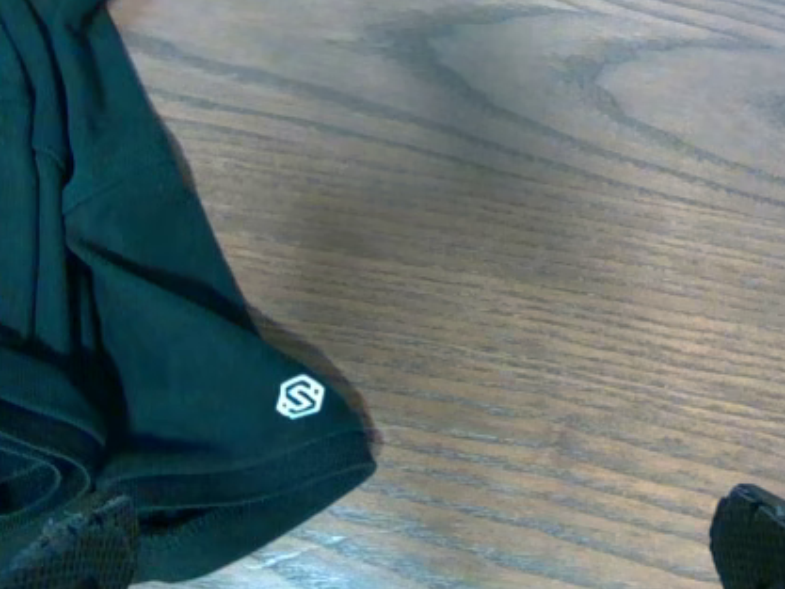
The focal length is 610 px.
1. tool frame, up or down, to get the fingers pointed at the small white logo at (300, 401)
down
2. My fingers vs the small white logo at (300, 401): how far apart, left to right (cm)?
4.9cm left
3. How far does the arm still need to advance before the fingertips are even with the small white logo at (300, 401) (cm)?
12.7cm
